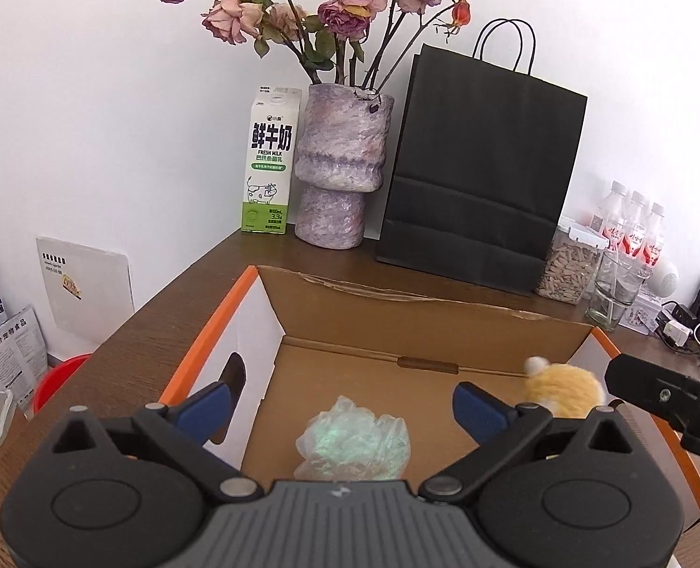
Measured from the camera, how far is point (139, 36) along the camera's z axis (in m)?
0.488

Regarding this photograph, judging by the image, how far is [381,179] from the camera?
0.499 meters

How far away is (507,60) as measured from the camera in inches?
17.11

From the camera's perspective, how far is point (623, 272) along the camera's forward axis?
17.25 inches

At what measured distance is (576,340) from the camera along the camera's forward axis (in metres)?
0.293

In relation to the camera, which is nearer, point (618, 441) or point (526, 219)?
point (618, 441)

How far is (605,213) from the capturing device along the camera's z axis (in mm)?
489

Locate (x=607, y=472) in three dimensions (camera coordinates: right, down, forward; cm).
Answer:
(5.5, 3.9, 5.1)

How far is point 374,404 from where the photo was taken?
10.14 inches

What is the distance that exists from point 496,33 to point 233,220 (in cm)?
58.3

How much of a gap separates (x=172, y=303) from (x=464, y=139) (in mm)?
418

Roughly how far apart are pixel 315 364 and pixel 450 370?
12.1cm

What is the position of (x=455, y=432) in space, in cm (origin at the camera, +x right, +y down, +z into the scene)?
(8.1, 11.2, 24.2)

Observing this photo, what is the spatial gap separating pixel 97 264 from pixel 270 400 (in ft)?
2.594

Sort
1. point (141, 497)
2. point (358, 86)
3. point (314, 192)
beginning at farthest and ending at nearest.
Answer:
point (314, 192)
point (358, 86)
point (141, 497)

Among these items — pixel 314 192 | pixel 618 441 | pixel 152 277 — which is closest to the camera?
pixel 618 441

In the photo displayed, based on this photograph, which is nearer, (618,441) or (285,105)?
(618,441)

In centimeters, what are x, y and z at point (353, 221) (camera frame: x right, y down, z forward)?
(0.5, -9.3, 52.1)

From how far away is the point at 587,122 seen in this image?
1.527 ft

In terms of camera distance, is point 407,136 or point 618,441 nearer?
point 618,441

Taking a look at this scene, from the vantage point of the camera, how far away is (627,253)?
1.641ft

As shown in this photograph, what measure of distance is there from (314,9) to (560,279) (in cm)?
60.3
